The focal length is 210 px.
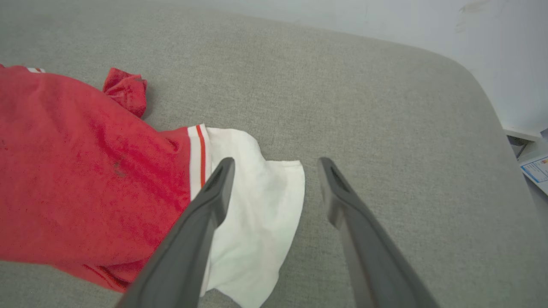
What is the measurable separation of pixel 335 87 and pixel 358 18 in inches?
12.50

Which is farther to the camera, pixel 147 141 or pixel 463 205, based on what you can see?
pixel 463 205

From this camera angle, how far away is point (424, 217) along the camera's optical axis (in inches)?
7.61

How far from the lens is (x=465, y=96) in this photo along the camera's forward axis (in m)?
0.29

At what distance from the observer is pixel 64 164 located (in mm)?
151

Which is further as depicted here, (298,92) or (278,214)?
(298,92)

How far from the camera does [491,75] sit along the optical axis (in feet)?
1.65

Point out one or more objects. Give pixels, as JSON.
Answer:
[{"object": "printed sheet", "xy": [537, 169]}]

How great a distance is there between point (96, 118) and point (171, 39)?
16.9cm

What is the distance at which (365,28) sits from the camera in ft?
1.55

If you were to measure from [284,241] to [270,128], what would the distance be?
0.363ft

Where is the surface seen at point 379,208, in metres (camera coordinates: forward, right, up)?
(0.192, 0.098, -0.053)

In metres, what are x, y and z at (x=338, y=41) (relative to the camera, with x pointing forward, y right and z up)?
(0.321, 0.101, 0.173)

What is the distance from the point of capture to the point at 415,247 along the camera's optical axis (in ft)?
0.59

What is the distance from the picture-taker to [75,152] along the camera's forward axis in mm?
156

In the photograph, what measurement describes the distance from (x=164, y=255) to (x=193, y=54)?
0.27 m

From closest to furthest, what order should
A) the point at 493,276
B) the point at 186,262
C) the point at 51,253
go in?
1. the point at 186,262
2. the point at 51,253
3. the point at 493,276

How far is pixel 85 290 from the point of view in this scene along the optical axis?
148 millimetres
